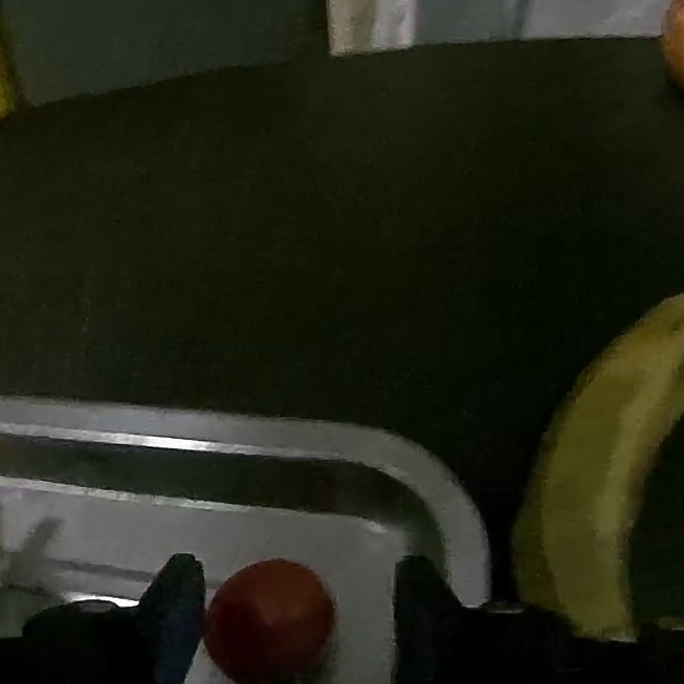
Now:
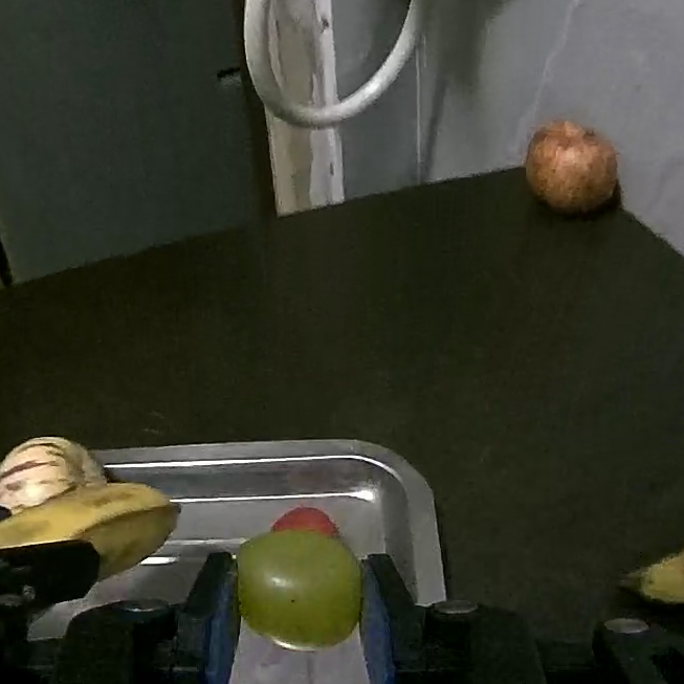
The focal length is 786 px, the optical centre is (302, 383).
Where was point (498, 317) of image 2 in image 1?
[615, 240]
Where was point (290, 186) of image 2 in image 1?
[348, 24]
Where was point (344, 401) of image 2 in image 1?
[369, 347]
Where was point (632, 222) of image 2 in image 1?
out of view
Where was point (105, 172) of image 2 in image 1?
[141, 2]
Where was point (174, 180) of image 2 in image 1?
[220, 17]
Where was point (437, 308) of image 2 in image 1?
[527, 213]
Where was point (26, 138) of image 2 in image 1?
out of view
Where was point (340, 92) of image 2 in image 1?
out of view
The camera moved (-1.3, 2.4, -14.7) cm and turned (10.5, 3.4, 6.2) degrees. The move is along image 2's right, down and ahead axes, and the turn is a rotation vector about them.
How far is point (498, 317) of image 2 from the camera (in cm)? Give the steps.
Match in image 1: (615, 240)
Lens distortion: too large to triangulate
Depth by eye ≈ 44.2 cm
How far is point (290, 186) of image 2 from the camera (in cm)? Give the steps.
Match in image 1: (348, 24)
Lens distortion: too large to triangulate
Depth by eye ≈ 85.2 cm
